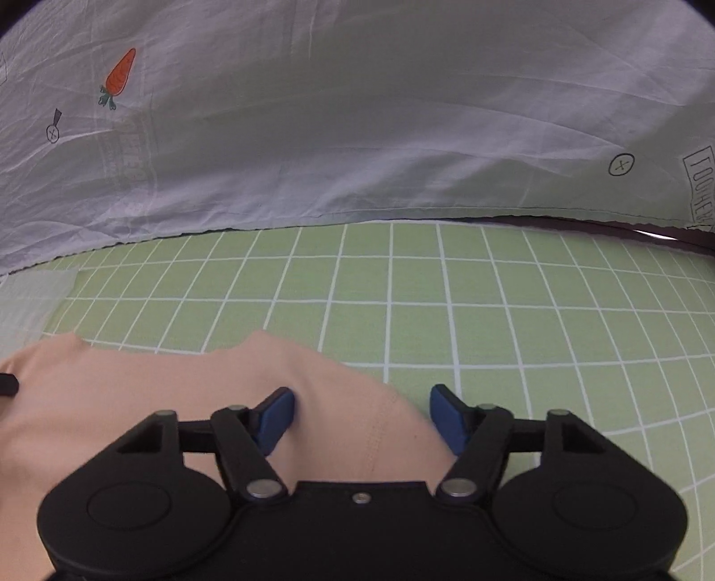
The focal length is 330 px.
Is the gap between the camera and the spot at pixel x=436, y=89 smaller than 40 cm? Yes.
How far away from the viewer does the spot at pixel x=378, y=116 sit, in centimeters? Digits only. 21.8
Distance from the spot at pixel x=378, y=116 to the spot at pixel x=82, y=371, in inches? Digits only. 11.6
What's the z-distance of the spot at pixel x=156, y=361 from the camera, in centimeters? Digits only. 18.3
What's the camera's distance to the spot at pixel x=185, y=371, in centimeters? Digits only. 17.7
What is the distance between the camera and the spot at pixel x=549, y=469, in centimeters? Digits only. 5.6
